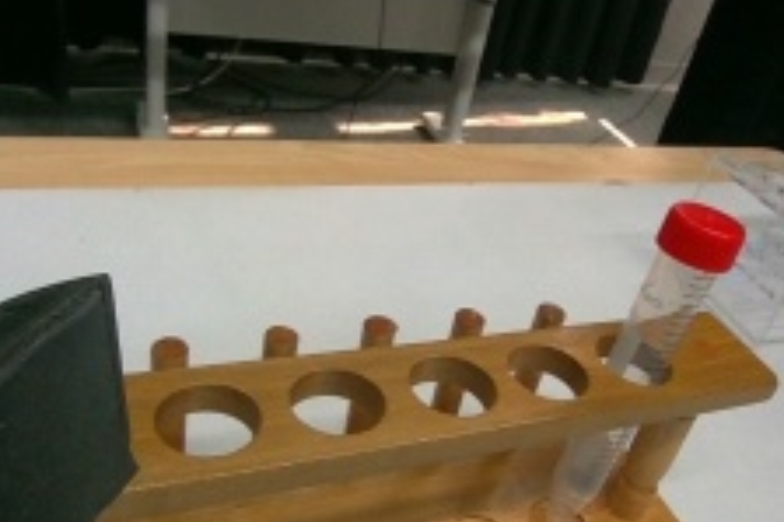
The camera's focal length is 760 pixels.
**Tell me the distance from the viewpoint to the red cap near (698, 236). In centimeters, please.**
That's 19.3 centimeters.

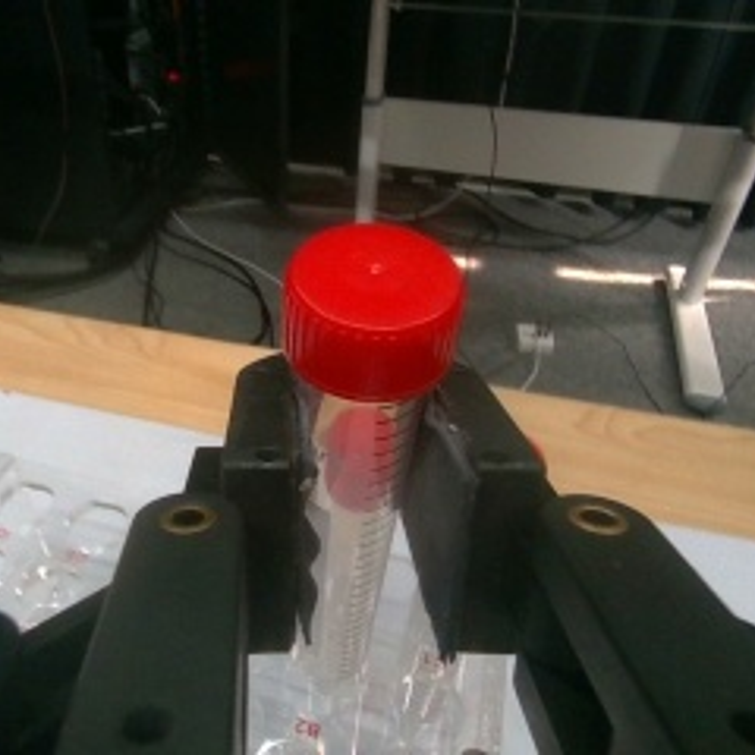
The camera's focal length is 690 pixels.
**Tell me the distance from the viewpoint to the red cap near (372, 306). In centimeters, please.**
That's 6.4 centimeters.

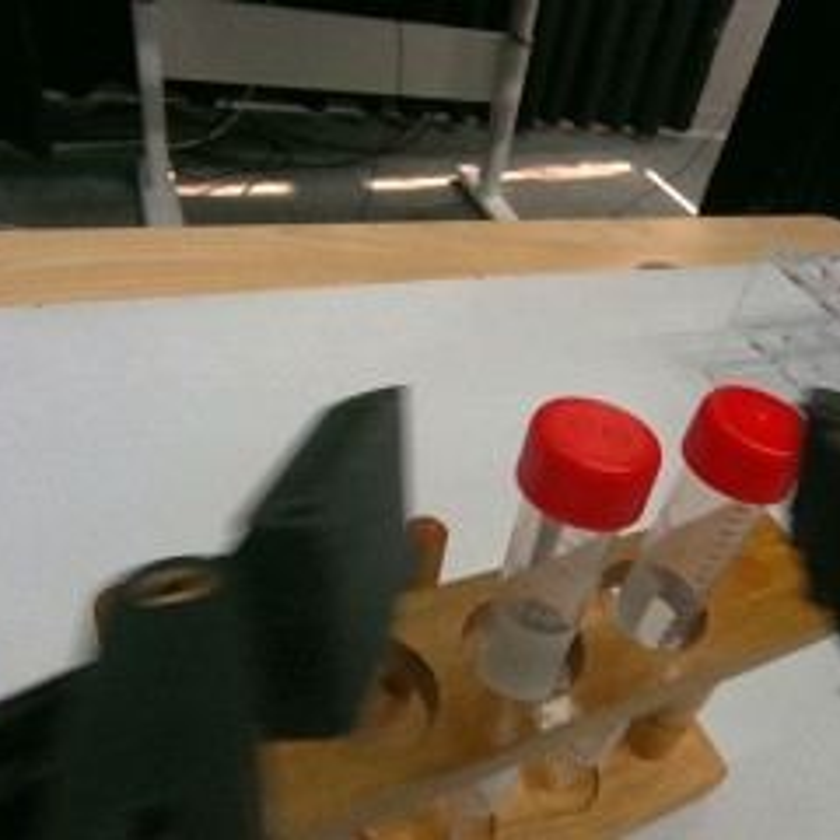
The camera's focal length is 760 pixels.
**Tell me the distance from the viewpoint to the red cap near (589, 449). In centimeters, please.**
That's 11.0 centimeters.

